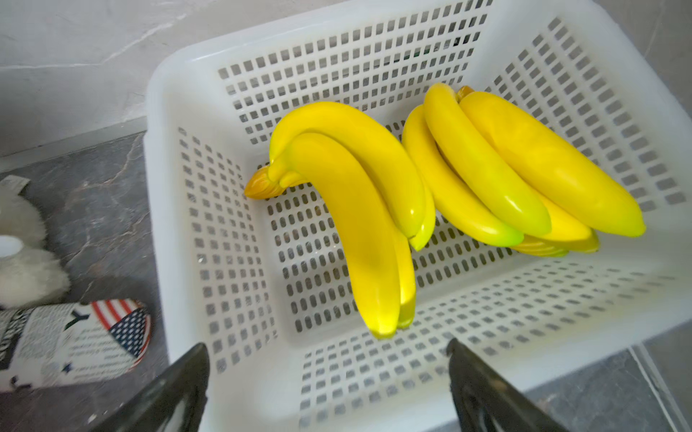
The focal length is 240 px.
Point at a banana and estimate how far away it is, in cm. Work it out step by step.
Location: (457, 203)
Edge pixels: (404, 124), (500, 246)
Apparent size = √((500 − 404)² + (246 − 124)²) = 155 px
Physical size ≈ 12.6 cm
Depth = focal length × physical size ÷ apparent size = 240 × 12.6 ÷ 155 = 19.5 cm
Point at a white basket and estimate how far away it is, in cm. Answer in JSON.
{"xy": [253, 276], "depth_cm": 20.6}
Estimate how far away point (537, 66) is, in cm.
22.4
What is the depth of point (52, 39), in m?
0.21
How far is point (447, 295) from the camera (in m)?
0.23
